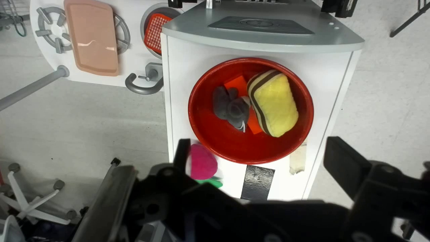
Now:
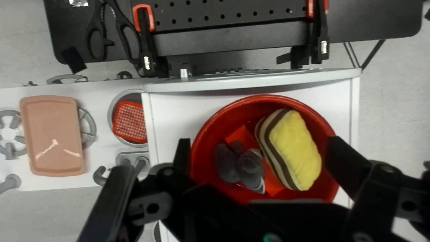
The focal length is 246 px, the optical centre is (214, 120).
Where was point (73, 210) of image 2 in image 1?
[111, 99]
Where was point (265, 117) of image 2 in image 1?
[258, 75]
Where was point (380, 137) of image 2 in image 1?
[414, 88]
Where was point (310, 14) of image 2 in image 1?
out of view
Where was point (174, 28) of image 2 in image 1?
out of view
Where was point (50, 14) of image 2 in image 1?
out of view
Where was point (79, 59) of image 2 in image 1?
out of view
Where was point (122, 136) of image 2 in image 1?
[152, 48]
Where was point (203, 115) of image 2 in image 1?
[210, 60]
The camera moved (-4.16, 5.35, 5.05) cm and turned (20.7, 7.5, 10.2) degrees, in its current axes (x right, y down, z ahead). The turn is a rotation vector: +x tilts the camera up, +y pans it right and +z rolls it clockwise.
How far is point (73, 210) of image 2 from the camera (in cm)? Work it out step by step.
In image 1: (111, 99)
Lens distortion: small
Corrected for the turn = (111, 99) rotated by (-20.7, -7.5, -10.2) degrees = (70, 216)
Shift in y = 216 - 210 = 6 px, too small to triangulate
Estimated depth ≈ 129.4 cm
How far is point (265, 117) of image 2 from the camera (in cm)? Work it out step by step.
In image 1: (258, 75)
Lens distortion: small
Corrected for the turn = (258, 75) rotated by (-20.7, -7.5, -10.2) degrees = (224, 160)
Shift in y = 160 - 117 = 43 px
Pixels from centre = 160 - 120 = 40 px
Depth = (focal length * move down - pixels from centre * move ahead) / shift = (246 * 5.35 - 40 * 5.05) / 43 = (1316.1 - 202) / 43 = 1114.1 / 43 = 25.9 cm
